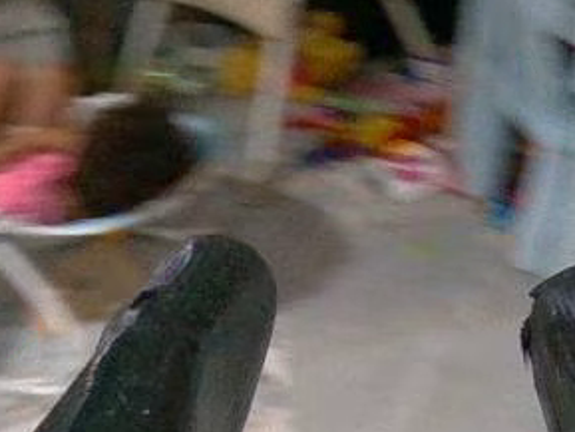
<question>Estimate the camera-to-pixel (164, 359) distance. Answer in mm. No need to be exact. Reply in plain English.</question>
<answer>70 mm.</answer>
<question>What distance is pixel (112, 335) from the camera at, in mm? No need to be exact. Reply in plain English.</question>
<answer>Around 85 mm.</answer>
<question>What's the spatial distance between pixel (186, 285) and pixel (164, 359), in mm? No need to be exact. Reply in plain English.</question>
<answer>It comes to 15 mm.</answer>
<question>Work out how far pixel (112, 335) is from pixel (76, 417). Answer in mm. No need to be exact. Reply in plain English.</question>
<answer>~22 mm</answer>
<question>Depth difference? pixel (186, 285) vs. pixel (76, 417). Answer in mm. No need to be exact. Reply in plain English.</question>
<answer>22 mm farther.</answer>
